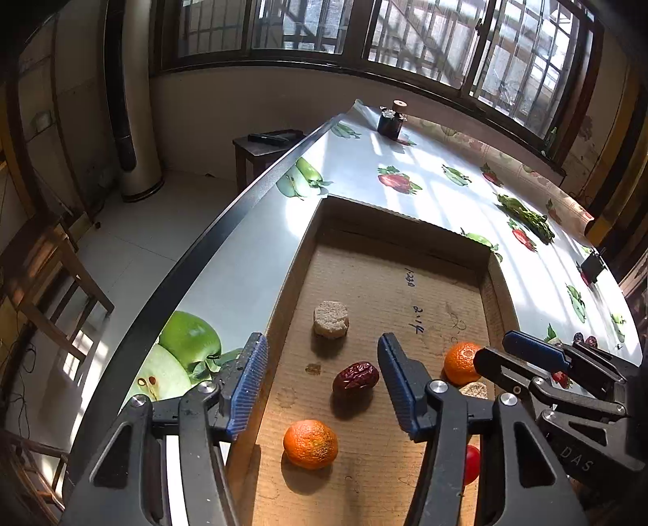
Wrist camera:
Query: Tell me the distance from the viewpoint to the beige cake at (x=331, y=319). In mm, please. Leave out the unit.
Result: 175
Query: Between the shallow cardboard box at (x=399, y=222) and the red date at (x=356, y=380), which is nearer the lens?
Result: red date
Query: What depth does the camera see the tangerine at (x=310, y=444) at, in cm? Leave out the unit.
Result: 11.1
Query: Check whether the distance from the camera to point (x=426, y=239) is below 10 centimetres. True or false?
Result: False
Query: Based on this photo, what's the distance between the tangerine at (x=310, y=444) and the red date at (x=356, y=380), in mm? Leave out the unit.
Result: 51
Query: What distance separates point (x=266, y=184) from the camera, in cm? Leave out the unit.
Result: 29.4
